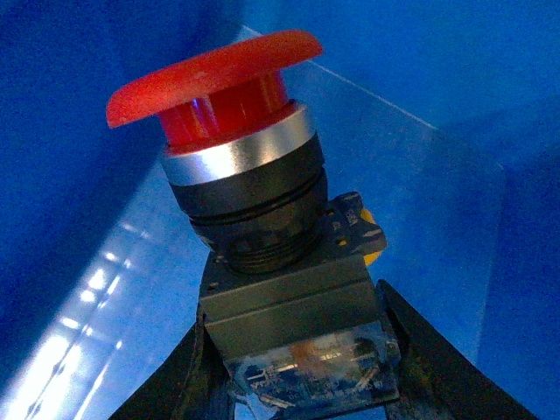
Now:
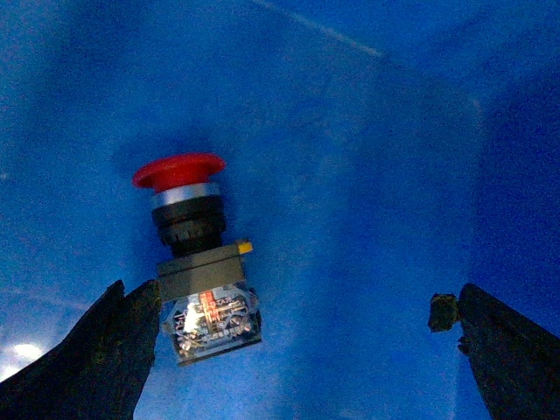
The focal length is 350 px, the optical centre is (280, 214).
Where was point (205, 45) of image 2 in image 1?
[325, 100]
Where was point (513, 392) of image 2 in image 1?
on the gripper
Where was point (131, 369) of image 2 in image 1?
on the gripper
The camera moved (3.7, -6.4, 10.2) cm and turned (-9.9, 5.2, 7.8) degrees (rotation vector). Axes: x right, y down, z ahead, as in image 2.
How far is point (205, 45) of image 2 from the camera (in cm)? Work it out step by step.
Match in image 1: (325, 100)
Lens distortion: small
Without the rotation = (325, 100) rotated by (9.9, -5.2, -7.8) degrees = (274, 26)
Disparity in x = 274 - 205 = 69 px
Pixels from centre = 274 - 280 = -6 px
Depth = (focal length * move right - pixels from centre * move ahead) / disparity = (350 * 3.7 - (-6) * 10.2) / 69 = (1295 - (-61.2)) / 69 = 1356.2 / 69 = 19.7 cm
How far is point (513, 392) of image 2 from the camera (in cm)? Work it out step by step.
Match in image 1: it moves with the camera, so can't triangulate
Estimated depth: about 7.9 cm
